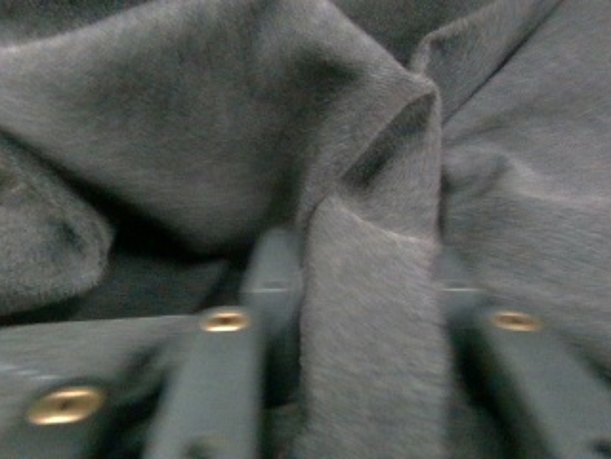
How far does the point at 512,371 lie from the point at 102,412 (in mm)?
58

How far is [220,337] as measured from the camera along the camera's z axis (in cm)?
6.9

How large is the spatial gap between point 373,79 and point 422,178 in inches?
0.99

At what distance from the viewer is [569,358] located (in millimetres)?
63

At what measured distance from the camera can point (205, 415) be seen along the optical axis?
0.055m

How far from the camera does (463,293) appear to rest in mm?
75

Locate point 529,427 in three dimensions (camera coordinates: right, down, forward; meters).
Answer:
(0.029, 0.026, 0.053)

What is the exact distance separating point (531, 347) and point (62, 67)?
0.348 feet

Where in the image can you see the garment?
(189, 115)

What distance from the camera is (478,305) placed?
73 mm

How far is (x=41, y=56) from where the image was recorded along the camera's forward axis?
9.0 cm

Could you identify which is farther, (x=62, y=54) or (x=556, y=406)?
(x=62, y=54)

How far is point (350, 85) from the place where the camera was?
9.5 cm

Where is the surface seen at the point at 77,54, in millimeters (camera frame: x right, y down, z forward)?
(-49, -38, 89)

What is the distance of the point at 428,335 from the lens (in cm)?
7.0

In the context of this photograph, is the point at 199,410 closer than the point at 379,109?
Yes
